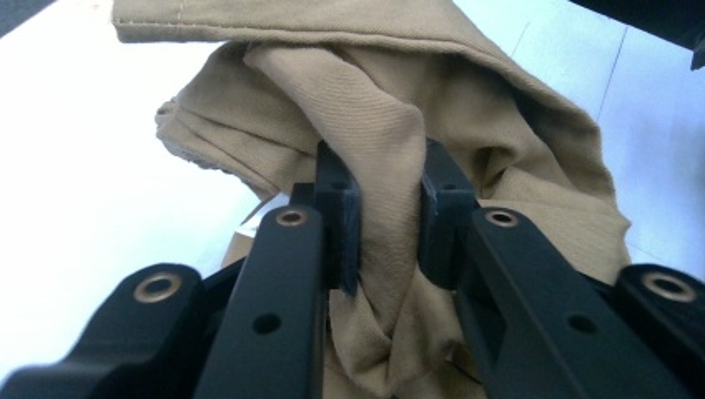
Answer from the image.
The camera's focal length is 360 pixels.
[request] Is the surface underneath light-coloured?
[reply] Yes, it is.
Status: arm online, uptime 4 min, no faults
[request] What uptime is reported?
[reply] 4 min
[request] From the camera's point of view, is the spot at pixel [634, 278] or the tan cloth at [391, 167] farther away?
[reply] the tan cloth at [391, 167]
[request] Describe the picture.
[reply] A black two-fingered gripper pinches a fold of crumpled tan fabric above a pale surface.
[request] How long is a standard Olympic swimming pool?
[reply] 50 metres
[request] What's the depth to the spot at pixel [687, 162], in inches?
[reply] 12.4 in
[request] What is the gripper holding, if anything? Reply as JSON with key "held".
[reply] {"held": "tan cloth"}
